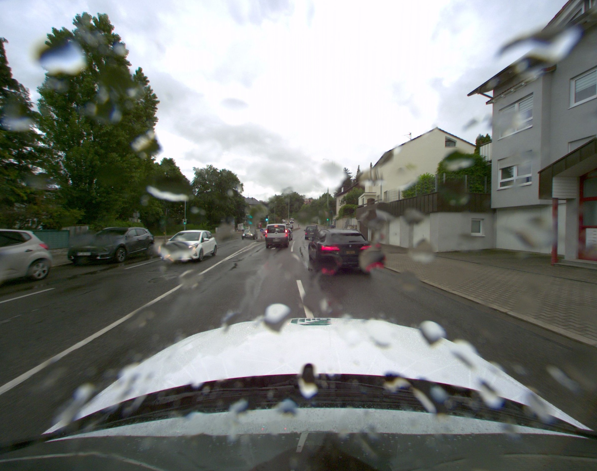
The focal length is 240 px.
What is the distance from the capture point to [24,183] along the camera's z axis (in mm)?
14387

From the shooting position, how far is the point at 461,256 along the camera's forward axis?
11343mm

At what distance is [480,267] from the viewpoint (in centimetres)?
840

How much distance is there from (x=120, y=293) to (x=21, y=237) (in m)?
4.26

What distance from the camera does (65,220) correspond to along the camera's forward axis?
44.0ft

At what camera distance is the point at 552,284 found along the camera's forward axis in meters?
5.76

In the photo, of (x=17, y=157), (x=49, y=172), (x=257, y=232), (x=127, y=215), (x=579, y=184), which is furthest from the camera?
(x=257, y=232)

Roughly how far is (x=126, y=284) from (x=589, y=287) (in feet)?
38.1

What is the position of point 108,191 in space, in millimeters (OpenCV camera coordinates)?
(-12240, -2799, 16072)

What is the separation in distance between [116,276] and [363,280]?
8.13 metres

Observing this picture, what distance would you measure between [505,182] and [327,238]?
41.4 feet

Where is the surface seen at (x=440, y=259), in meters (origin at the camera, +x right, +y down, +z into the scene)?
(6.33, 1.03, 10.62)

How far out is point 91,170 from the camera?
49.1 ft

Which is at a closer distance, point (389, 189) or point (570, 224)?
point (570, 224)

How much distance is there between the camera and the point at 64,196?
50.0 ft

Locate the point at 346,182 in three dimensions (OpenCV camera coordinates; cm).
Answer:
(1586, -1718, 7815)

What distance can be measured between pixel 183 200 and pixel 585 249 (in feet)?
213

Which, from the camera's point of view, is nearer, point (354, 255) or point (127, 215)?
point (354, 255)

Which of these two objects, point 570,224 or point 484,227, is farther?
point 484,227

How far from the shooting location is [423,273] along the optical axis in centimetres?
737

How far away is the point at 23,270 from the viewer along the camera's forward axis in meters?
7.39

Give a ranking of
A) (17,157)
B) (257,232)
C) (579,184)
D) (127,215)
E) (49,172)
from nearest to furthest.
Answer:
(579,184) → (17,157) → (49,172) → (127,215) → (257,232)

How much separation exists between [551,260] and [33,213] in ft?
71.4
